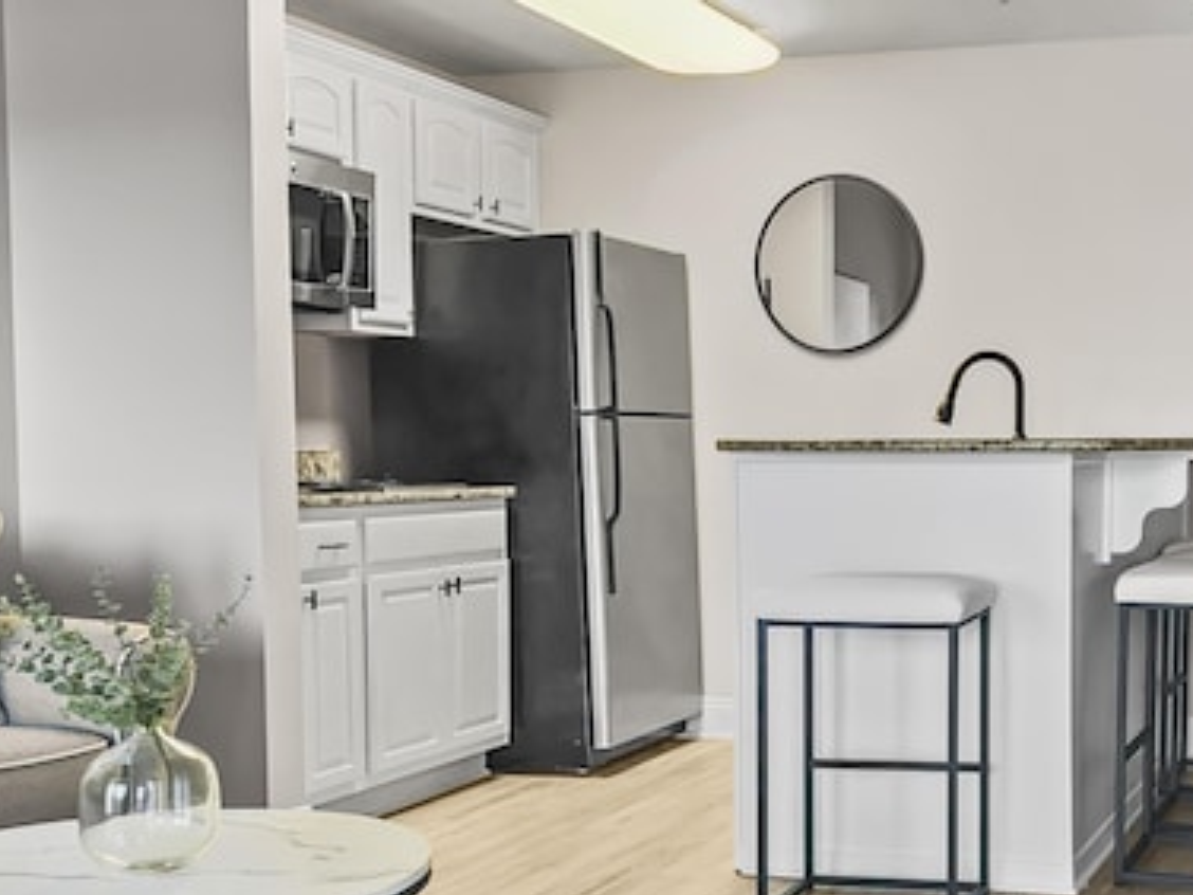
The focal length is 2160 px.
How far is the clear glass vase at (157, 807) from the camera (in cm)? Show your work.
Edges: (77, 799), (221, 799)
Physical span: about 18.9 cm
Span in pixels = 221 - 77 = 144 px
Distance from the camera = focal length * physical span / span in pixels = 2160 * 18.9 / 144 = 283.5 cm
